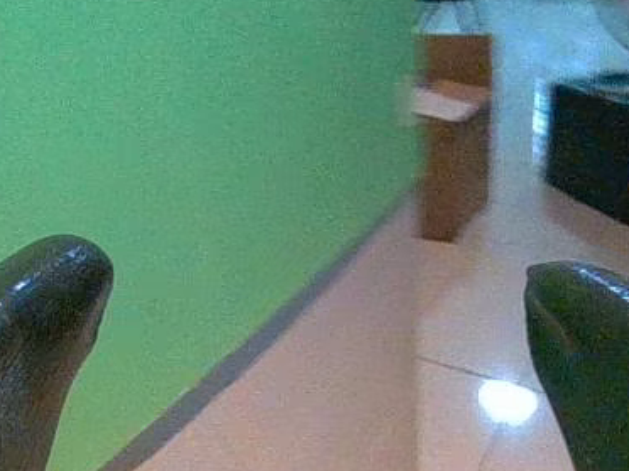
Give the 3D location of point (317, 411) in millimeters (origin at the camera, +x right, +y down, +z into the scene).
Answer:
(1, 132, 516)

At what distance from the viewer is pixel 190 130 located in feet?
1.080

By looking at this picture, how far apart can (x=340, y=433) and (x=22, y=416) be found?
0.512 m

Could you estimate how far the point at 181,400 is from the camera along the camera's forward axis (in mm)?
375

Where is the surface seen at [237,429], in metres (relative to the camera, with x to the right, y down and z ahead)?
(-0.049, 0.122, 0.428)

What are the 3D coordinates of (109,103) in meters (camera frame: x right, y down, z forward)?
(-0.087, -0.055, 0.282)

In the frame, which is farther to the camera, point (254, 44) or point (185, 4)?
point (254, 44)

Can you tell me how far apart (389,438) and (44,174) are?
0.499 m

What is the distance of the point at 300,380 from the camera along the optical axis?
0.483 meters

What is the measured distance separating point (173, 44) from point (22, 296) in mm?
255

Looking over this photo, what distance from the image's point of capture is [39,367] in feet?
0.247

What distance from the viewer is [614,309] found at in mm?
84

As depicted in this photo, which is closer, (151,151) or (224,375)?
(151,151)

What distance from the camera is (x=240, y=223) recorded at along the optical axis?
0.381 meters

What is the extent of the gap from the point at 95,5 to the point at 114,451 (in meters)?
0.207

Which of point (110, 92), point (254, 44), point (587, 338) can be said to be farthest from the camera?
point (254, 44)

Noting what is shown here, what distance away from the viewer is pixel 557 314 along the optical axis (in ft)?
0.308

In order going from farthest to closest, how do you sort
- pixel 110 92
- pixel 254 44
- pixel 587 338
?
pixel 254 44
pixel 110 92
pixel 587 338

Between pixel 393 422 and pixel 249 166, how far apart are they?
1.258 feet

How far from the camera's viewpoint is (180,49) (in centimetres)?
31.3

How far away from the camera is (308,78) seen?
41.5 cm

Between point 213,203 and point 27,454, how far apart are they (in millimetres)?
284
